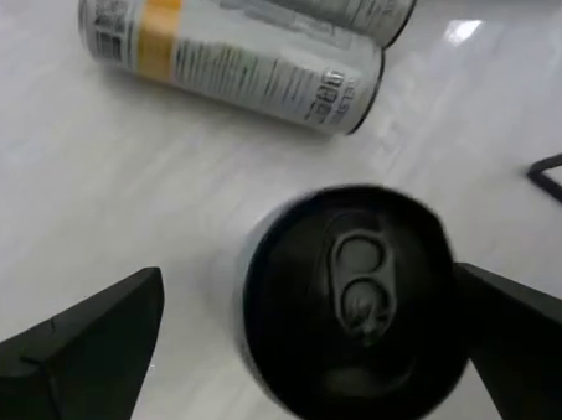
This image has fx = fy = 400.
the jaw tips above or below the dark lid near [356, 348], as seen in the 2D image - above
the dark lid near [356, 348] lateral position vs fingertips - right 1.0 centimetres
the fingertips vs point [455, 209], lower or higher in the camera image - lower
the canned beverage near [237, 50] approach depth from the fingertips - 11.6 centimetres
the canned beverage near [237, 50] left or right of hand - left
